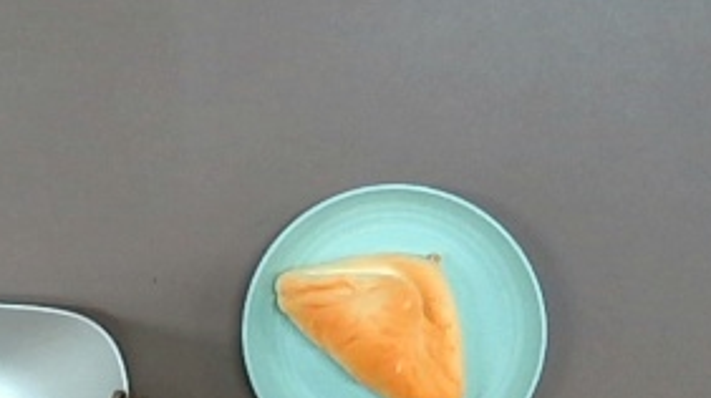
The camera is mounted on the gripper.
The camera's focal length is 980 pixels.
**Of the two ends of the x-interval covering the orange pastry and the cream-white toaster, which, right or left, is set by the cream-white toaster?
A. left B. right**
A. left

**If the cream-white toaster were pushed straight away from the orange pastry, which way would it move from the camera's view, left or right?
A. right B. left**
B. left

